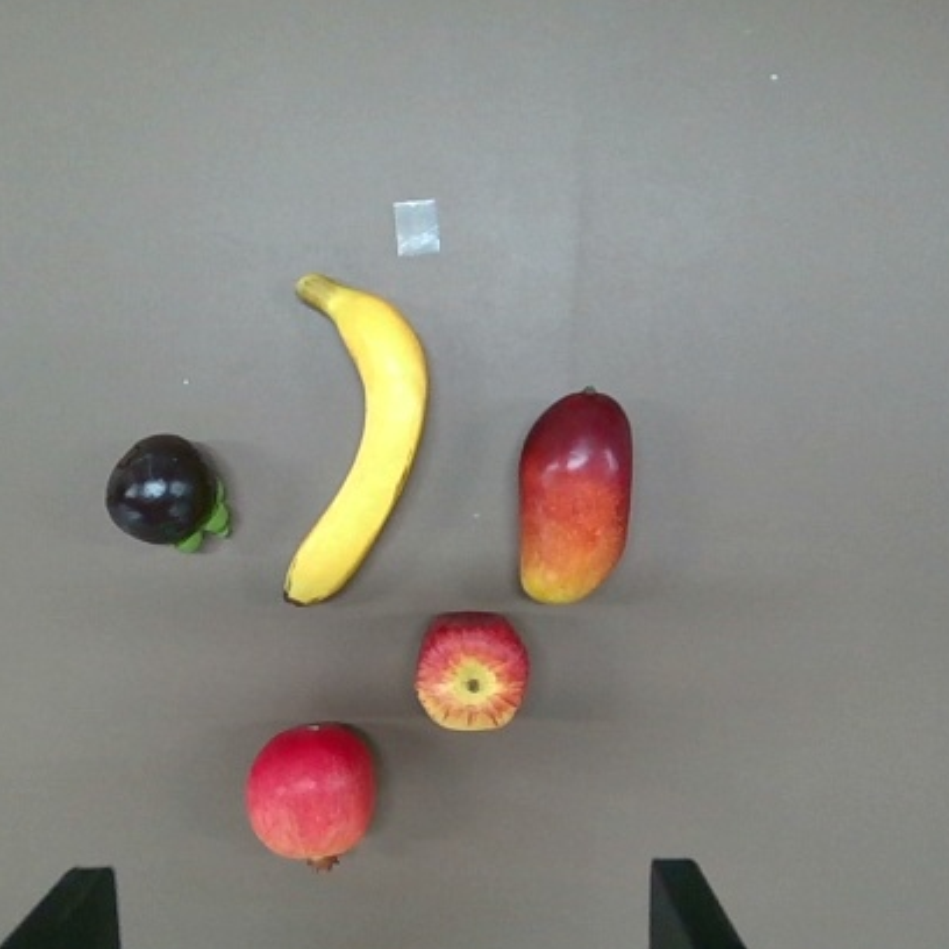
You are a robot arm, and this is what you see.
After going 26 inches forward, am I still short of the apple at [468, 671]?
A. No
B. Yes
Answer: A. No
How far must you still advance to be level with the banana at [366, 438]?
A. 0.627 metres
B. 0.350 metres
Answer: B. 0.350 metres
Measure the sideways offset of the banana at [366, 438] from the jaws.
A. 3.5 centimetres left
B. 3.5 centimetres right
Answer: A. 3.5 centimetres left
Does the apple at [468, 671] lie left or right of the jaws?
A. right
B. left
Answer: A. right
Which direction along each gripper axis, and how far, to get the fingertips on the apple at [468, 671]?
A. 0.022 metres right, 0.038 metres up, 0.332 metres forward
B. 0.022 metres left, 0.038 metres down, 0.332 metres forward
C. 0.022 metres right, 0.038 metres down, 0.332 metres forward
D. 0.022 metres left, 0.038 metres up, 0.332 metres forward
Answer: C. 0.022 metres right, 0.038 metres down, 0.332 metres forward
